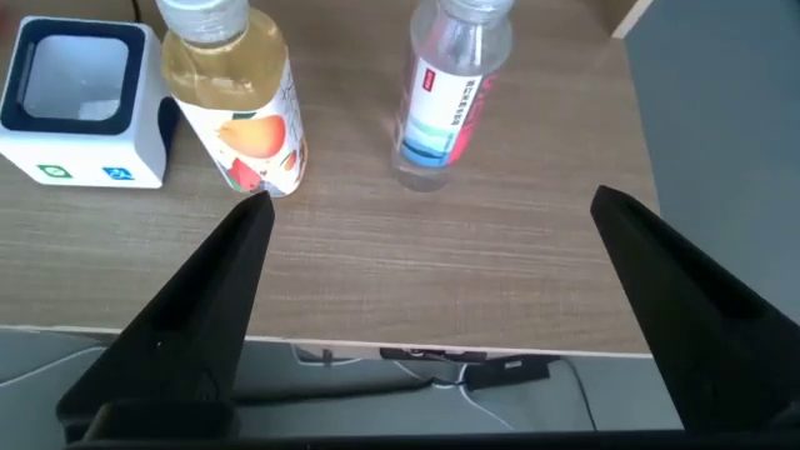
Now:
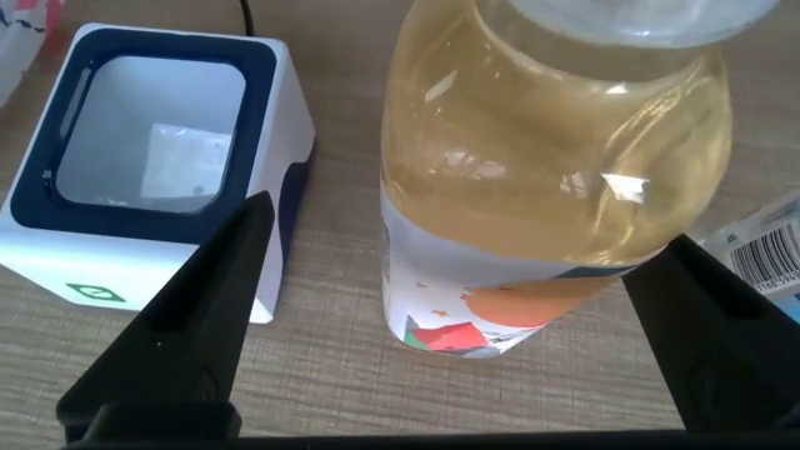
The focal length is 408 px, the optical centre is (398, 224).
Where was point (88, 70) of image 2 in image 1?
[32, 44]
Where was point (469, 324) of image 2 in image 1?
[238, 159]
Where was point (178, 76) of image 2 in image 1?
[88, 48]
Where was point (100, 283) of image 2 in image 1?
[57, 163]
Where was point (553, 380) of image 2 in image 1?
[319, 208]
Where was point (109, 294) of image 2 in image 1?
[63, 172]
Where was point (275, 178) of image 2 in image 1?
[152, 104]
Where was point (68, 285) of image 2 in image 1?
[37, 166]
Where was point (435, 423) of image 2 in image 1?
hidden
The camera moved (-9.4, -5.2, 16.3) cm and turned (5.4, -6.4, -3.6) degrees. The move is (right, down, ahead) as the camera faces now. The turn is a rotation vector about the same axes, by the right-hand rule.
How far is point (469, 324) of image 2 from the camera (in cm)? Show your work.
Same point in image 1: (238, 159)
Lens distortion: small
With the camera's turn undone = (238, 159) rotated by (-5.4, 6.4, 3.6) degrees = (293, 192)
Disparity in x = 293 − 469 = -176 px
Pixels from centre = 293 − 398 = -105 px
Depth = (focal length × move right − pixels from centre × move ahead) / disparity = (408 × (-9.4) − (-105) × 16.3) / (-176) = (-3835.2 − (-1711.5)) / (-176) = -2123.7 / (-176) = 12.1 cm
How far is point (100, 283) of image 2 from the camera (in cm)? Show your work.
Same point in image 1: (57, 163)
Lens distortion: small
With the camera's turn undone = (57, 163) rotated by (-5.4, 6.4, 3.6) degrees = (134, 187)
Disparity in y = 187 − 283 = -96 px
Pixels from centre = 187 − 224 = -37 px
Depth = (focal length × move down − pixels from centre × move ahead) / disparity = (408 × (-5.2) − (-37) × 16.3) / (-96) = (-2121.6 − (-603.1)) / (-96) = -1518.5 / (-96) = 15.8 cm
